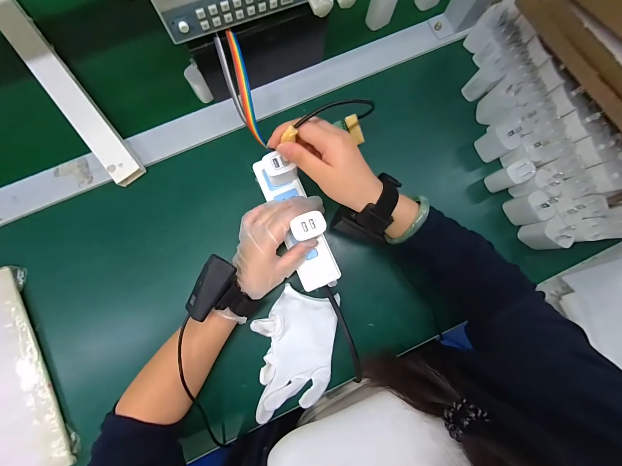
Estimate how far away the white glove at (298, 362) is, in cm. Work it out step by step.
Endpoints: (288, 283), (259, 423)
True size ≈ 19.6 cm
Size in pixels = sqrt((288 - 259)^2 + (423 - 283)^2) = 143 px
Focal length ≈ 270 px
Depth = focal length * true size / size in pixels = 270 * 19.6 / 143 = 37.0 cm
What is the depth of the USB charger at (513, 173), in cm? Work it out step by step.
Endpoints: (486, 188), (534, 165)
True size ≈ 7.7 cm
Size in pixels = sqrt((534 - 486)^2 + (188 - 165)^2) = 53 px
Depth = focal length * true size / size in pixels = 270 * 7.7 / 53 = 39.2 cm
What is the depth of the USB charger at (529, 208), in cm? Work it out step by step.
Endpoints: (507, 217), (552, 202)
True size ≈ 6.8 cm
Size in pixels = sqrt((552 - 507)^2 + (217 - 202)^2) = 47 px
Depth = focal length * true size / size in pixels = 270 * 6.8 / 47 = 39.1 cm
